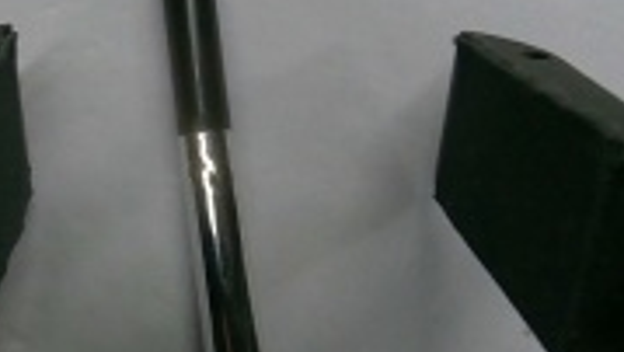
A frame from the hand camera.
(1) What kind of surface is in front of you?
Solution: A plain, pale grey or white surface.
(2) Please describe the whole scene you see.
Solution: A slender rod runs from the top of the view to the bottom, with a dark upper part and a shiny silver lower part. It lies between two dark gripper fingers, of which the right one is much more visible. The background is plain and pale, and the image is dim and a little blurry.
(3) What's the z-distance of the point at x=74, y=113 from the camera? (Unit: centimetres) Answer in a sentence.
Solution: Looking through the camera, the point at x=74, y=113 is about 10.4 centimetres away.
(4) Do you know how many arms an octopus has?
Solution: Eight arms.
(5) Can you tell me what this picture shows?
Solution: It shows a slim, shiny metallic rod with a darker upper section on a pale surface, with dark gripper fingers at the left and right edges.
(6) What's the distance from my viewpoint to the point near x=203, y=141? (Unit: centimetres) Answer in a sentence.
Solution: Looking through the camera, the point near x=203, y=141 is about 10.7 centimetres away.
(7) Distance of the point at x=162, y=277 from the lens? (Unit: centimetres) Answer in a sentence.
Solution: The z-distance from the camera to the point at x=162, y=277 is 10.5 centimetres.
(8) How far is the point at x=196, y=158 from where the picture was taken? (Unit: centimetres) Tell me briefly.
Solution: The point at x=196, y=158 sits 10.7 centimetres from the camera.
